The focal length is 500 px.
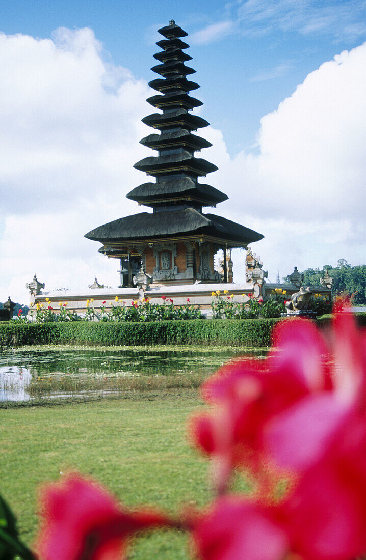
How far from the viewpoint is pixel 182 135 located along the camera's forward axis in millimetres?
26984

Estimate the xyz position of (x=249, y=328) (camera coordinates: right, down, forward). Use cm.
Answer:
(200, 145, 1493)

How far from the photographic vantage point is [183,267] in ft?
85.9

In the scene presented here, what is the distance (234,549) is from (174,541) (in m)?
2.49

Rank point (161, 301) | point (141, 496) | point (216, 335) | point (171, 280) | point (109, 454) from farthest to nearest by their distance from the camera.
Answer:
point (171, 280), point (161, 301), point (216, 335), point (109, 454), point (141, 496)

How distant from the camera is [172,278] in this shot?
25891mm

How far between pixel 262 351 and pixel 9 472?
10021mm

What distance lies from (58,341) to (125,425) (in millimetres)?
13619

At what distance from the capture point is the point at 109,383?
8.51m

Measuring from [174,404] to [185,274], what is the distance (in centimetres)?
1924

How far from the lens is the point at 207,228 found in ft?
80.8

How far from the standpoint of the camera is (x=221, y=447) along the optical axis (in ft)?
1.20

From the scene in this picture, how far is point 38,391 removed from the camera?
26.3 feet

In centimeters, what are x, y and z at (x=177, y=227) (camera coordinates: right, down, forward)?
(-27, -264, 2484)

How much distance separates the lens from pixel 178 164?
88.9 feet

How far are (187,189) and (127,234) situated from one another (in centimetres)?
396

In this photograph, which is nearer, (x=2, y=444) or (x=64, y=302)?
(x=2, y=444)

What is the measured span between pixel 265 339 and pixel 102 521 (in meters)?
14.7

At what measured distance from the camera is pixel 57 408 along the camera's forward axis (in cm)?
662

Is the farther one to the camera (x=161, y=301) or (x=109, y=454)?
(x=161, y=301)

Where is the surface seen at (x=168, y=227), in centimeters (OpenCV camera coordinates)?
(-71, -267, 2512)

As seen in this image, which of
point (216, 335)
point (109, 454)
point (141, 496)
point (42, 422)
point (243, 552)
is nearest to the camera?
point (243, 552)

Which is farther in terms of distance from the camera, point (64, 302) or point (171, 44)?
point (171, 44)
